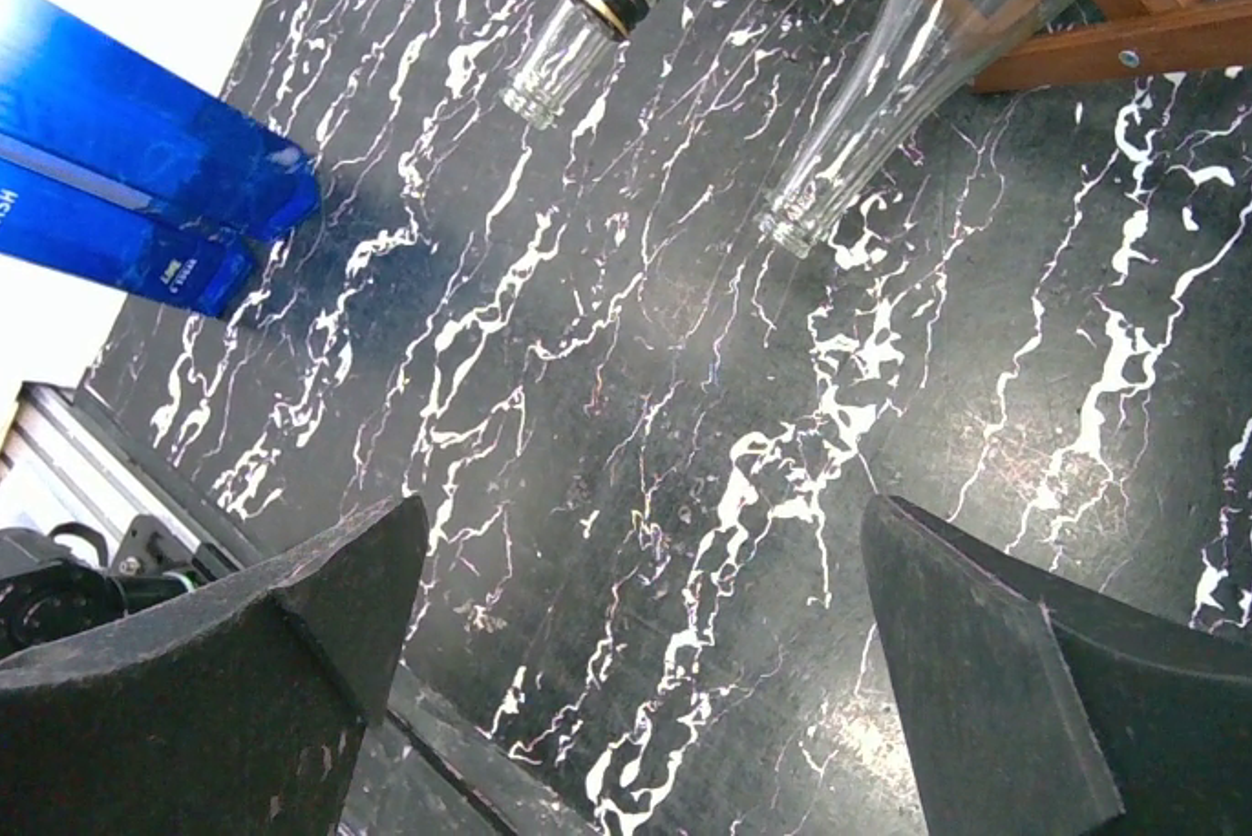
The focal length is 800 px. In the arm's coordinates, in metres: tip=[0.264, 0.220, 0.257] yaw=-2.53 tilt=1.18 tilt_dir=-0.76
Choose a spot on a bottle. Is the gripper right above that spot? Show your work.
Bottle: at (965, 8)
Going straight down, the gripper lands at: (884, 569)
Offset right in the picture: about 0.066 m
Offset up in the picture: about 0.204 m
Picture right, in the arm's axes = (cos(yaw), sin(yaw)) = (cos(-2.53), sin(-2.53)) = (-0.819, -0.574)
Picture up, in the arm's axes = (-sin(yaw), cos(yaw)) = (0.574, -0.819)
Move = offset right * picture right + offset up * picture up = 0.066 * (-0.819, -0.574) + 0.204 * (0.574, -0.819) = (0.063, -0.205) m
Goal = tip + move = (0.264, 0.220) + (0.063, -0.205) = (0.327, 0.015) m
Distance to move = sqrt(0.063^2 + (-0.205)^2) = 0.214 m
Lined up (within 0.02 m)? 0.214 >= 0.02, so no
